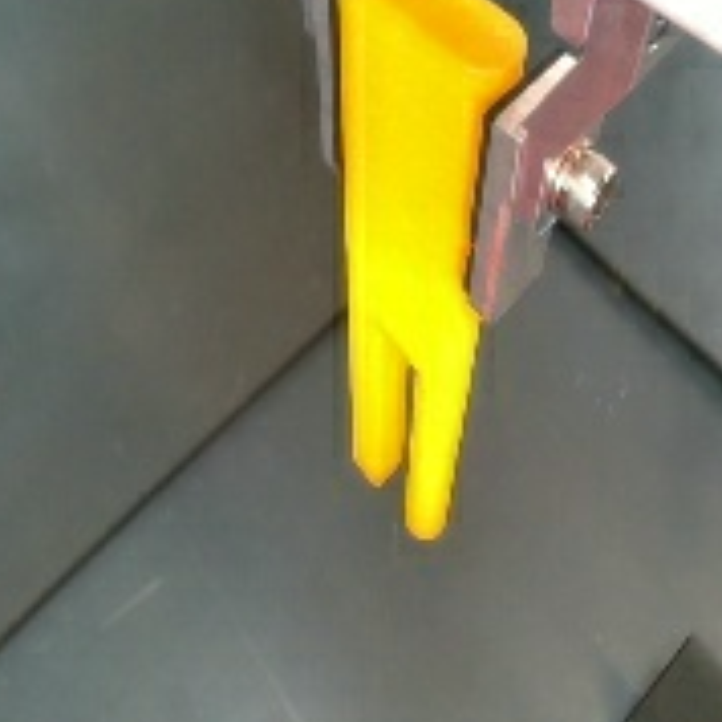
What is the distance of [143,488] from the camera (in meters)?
0.313

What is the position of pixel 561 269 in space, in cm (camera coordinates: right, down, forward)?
(12.1, -4.1, 37.6)

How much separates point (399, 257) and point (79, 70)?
0.195 metres

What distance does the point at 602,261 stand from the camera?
371 millimetres

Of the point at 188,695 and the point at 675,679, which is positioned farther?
the point at 188,695

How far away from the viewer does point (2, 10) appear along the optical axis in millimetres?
262

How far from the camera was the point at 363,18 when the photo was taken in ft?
0.407

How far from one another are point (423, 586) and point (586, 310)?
0.156 meters

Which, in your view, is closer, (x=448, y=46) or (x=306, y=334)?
(x=448, y=46)

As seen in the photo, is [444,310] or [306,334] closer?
[444,310]

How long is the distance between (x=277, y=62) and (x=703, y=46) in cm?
23.2

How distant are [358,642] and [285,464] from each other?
0.077 m

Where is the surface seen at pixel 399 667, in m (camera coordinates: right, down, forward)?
(0.018, 0.103, 0.289)

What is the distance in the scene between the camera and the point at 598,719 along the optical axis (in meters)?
0.277

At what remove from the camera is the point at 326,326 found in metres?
0.355

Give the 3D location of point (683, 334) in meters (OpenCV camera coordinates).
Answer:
(0.181, -0.011, 0.347)

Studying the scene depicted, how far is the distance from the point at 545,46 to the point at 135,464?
0.970 ft

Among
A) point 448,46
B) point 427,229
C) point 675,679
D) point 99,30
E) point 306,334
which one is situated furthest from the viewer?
point 306,334

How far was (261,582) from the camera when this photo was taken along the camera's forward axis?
305mm

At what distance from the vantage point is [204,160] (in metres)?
0.310

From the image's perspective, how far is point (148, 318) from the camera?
0.305m

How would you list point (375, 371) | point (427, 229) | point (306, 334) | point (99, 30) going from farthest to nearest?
point (306, 334) → point (99, 30) → point (375, 371) → point (427, 229)

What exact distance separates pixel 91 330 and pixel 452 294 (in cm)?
20.3
